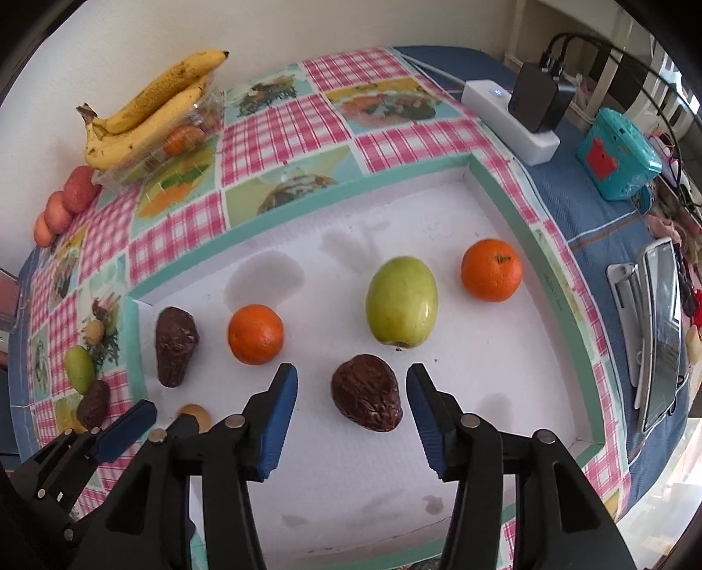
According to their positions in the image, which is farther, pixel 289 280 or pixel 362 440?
pixel 289 280

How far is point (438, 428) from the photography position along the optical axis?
75 millimetres

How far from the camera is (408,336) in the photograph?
5.15 inches

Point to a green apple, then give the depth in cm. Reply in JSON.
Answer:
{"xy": [401, 301], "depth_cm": 13.0}

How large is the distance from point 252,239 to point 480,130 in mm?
228

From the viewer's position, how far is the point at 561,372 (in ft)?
0.460

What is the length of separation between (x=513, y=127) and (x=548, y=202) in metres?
0.082

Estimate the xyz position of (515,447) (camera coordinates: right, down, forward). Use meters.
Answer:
(0.054, 0.047, 0.066)

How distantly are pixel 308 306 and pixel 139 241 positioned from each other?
0.656ft

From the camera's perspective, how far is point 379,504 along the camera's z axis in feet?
0.435

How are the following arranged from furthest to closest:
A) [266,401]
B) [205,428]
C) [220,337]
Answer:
[220,337] → [205,428] → [266,401]

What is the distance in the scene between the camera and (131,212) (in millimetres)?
223

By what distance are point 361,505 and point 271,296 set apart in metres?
0.151

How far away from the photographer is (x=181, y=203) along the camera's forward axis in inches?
8.24

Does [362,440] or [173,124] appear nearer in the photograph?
[362,440]

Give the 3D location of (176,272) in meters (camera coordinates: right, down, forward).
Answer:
(-0.130, -0.022, 0.171)

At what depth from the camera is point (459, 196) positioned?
0.604 feet

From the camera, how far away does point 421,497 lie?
0.430 ft
